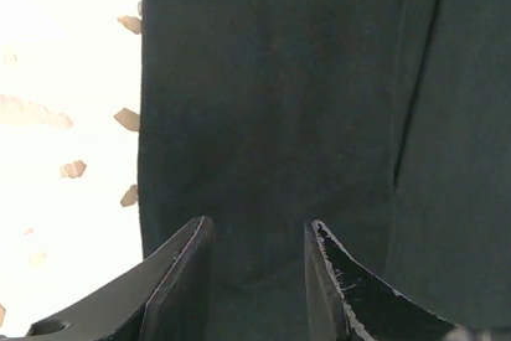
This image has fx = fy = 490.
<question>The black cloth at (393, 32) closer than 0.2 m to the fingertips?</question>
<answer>yes</answer>
